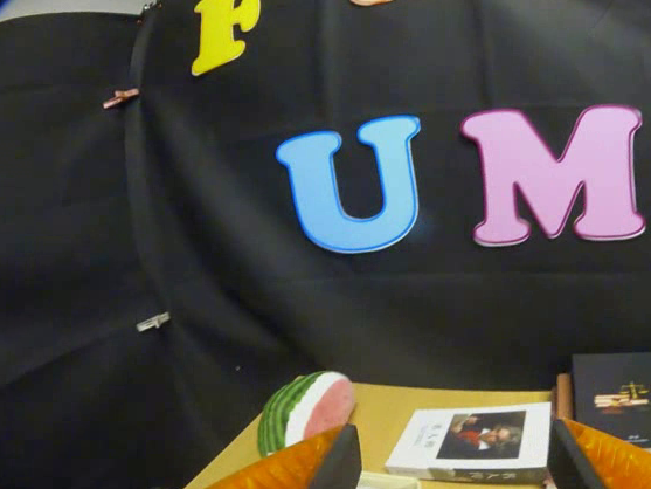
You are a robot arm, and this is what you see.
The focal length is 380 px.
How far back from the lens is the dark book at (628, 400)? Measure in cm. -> Roughly 40 cm.
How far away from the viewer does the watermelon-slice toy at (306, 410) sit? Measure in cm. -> Its depth is about 63 cm.
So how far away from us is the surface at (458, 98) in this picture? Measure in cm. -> The depth is 72 cm.
